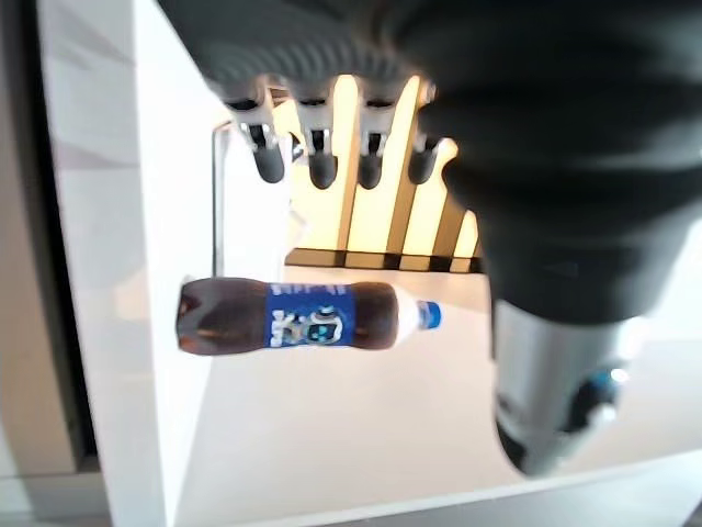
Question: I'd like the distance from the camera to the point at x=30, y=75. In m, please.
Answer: 0.184

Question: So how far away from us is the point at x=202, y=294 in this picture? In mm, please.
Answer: 273

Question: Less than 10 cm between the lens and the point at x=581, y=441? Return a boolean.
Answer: True

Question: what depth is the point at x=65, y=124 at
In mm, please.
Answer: 164

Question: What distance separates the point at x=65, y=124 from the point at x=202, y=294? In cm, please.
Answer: 13.8

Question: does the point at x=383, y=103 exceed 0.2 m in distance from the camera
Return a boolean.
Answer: False

